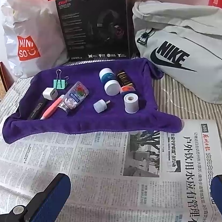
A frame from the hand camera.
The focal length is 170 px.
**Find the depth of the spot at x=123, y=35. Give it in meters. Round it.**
0.46 m

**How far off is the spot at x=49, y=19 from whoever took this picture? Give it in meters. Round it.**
0.44 m

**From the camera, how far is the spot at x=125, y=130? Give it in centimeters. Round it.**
32 cm

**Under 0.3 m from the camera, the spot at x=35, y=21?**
No

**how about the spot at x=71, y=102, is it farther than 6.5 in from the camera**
Yes

